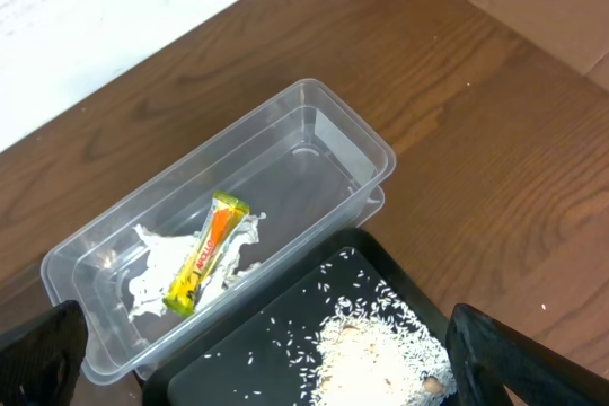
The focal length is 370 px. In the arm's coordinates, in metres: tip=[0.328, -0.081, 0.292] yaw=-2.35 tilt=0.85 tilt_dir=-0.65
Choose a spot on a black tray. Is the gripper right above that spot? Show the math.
Black tray: at (213, 379)
Going straight down, the gripper lands at: (307, 355)
Gap right in the image ≈ -0.095 m
Gap up in the image ≈ -0.023 m
Image right, in the arm's axes = (cos(yaw), sin(yaw)) = (cos(-2.35), sin(-2.35)) = (-0.703, -0.711)
Image up, in the arm's axes = (-sin(yaw), cos(yaw)) = (0.711, -0.703)
Move = gap right × image right + gap up × image up = -0.095 × (-0.703, -0.711) + (-0.023) × (0.711, -0.703) = (0.050, 0.084) m
New position = tip + move = (0.328, -0.081) + (0.050, 0.084) = (0.378, 0.003) m
Distance to move = √(0.050² + 0.084²) = 0.098 m
Lined up (within 0.02 m)? 0.098 ≥ 0.02, so no
